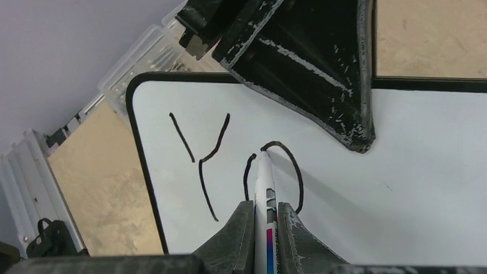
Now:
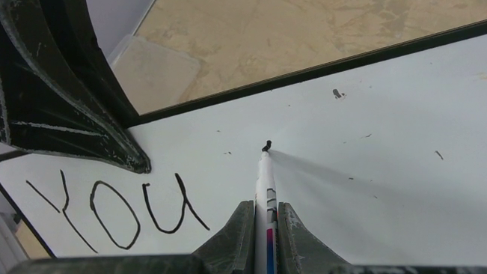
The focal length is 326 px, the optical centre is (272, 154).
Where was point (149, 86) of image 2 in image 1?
hidden
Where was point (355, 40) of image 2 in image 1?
out of view
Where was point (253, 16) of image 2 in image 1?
out of view
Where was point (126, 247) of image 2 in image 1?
hidden
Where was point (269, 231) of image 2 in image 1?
on the gripper
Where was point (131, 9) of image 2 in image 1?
out of view
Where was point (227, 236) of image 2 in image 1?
on the gripper
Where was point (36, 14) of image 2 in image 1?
out of view
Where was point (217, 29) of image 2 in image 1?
out of view
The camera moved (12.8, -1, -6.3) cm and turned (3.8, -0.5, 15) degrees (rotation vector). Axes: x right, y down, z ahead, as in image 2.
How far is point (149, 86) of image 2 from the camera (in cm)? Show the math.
Same point in image 1: hidden, so can't triangulate
Depth ≈ 54.7 cm
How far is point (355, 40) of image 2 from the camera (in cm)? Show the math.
Same point in image 1: out of view, so can't triangulate
Depth ≈ 41.2 cm
